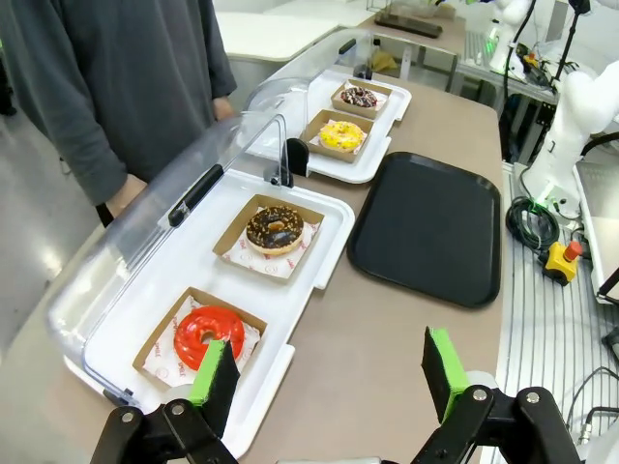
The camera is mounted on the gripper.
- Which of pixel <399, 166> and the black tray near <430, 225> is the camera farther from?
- Pixel <399, 166>.
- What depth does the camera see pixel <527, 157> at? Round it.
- Around 170 cm.
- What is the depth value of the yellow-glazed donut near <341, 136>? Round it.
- Around 73 cm.
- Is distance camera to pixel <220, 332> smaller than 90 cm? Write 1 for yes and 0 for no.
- 1
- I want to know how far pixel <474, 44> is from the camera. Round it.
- Around 161 cm.
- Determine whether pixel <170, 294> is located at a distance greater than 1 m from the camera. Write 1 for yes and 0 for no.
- 0
